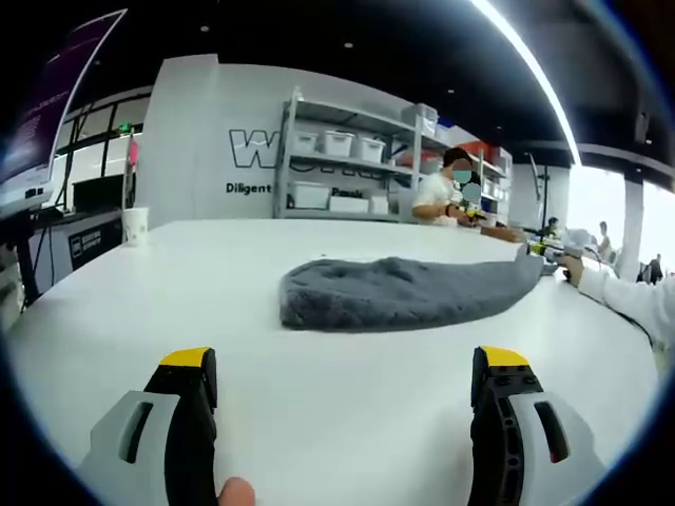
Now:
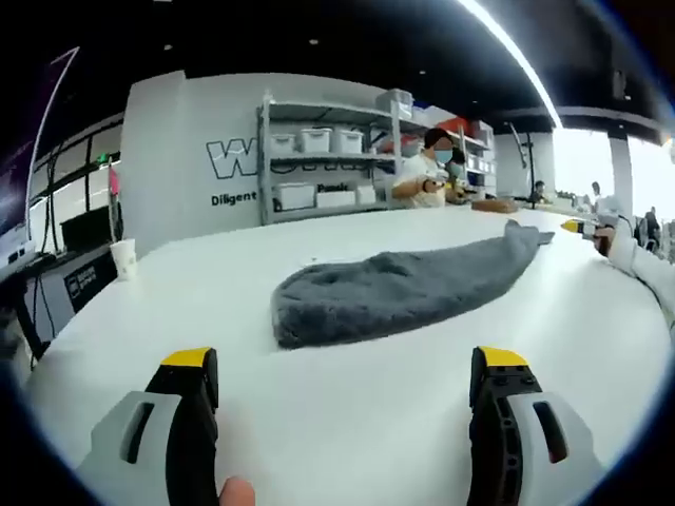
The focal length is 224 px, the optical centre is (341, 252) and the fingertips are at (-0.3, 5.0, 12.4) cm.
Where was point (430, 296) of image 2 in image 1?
[432, 302]
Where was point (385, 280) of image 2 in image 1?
[391, 282]
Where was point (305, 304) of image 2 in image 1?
[313, 290]
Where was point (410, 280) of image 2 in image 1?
[415, 286]
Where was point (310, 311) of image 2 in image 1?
[317, 297]
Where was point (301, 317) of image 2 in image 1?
[308, 300]
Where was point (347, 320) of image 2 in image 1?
[351, 310]
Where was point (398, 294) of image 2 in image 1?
[402, 295]
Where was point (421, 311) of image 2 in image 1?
[423, 314]
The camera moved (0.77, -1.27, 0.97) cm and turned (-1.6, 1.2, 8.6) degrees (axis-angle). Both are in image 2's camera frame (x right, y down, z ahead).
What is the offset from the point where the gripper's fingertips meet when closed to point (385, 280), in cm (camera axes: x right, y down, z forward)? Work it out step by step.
Match in image 1: (391, 282)
Lens distortion: small
With the camera's turn undone = (391, 282) rotated by (1.6, -1.2, -8.6) degrees = (389, 268)
Parallax in y = 268 − 280 = -12 px
Pixels from centre = 268 − 252 = 16 px
Depth = (focal length × move down − pixels from centre × move ahead) / parallax = (224 × (-1.27) − 16 × 0.97) / (-12) = (-284.48 − 15.52) / (-12) = -300 / (-12) = 25.0 cm
Right of the camera ≈ 4.9 cm
Down from the camera ≈ 3.3 cm
Offset = (right, down, depth) − fingertips = (4.9, 3.3, 25.0) − (-0.3, 5.0, 12.4) = (5.2, -1.7, 12.6) cm
Between the fingers? no
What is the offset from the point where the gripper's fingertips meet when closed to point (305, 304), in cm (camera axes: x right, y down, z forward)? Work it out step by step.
Match in image 1: (313, 290)
Lens distortion: small
With the camera's turn undone = (313, 290) rotated by (1.6, -1.2, -8.6) degrees = (314, 288)
Parallax in y = 288 − 304 = -16 px
Pixels from centre = 288 − 252 = 36 px
Depth = (focal length × move down − pixels from centre × move ahead) / parallax = (224 × (-1.27) − 36 × 0.97) / (-16) = (-284.48 − 34.92) / (-16) = -319.4 / (-16) = 20.0 cm
Right of the camera ≈ -3.3 cm
Down from the camera ≈ 4.8 cm
Offset = (right, down, depth) − fingertips = (-3.3, 4.8, 20.0) − (-0.3, 5.0, 12.4) = (-3.0, -0.2, 7.6) cm
Between the fingers? no
